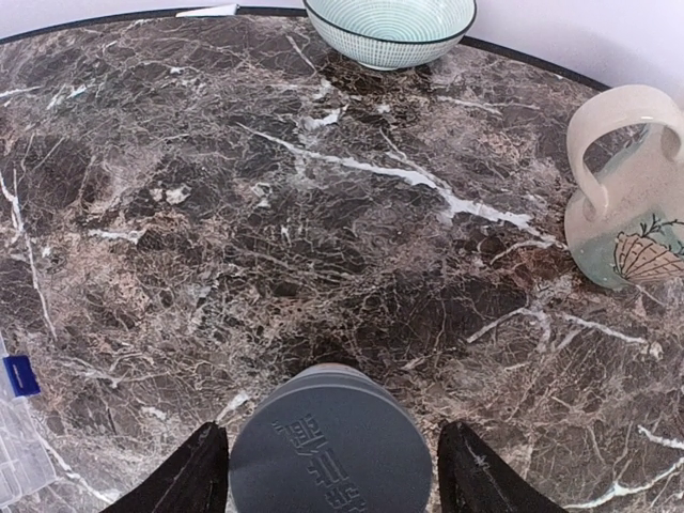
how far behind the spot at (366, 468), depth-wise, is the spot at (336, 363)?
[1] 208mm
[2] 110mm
2

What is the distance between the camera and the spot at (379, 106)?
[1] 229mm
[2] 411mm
1

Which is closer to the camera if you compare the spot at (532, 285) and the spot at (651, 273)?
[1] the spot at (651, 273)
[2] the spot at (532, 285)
1

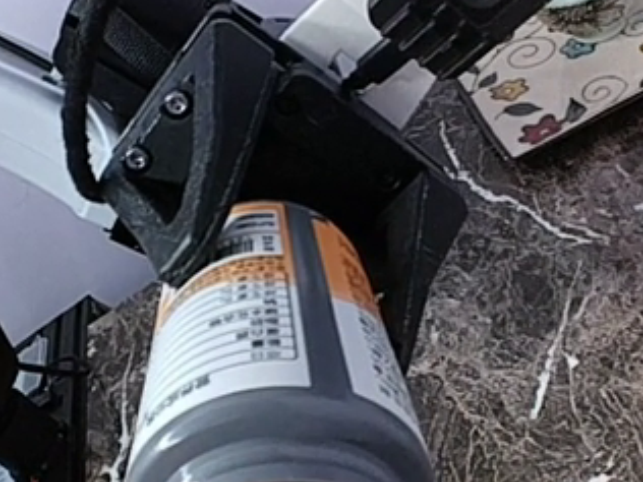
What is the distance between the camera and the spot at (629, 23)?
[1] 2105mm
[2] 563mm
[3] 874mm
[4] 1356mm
2

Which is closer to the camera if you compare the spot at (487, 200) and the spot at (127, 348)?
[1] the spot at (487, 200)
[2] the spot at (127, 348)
1

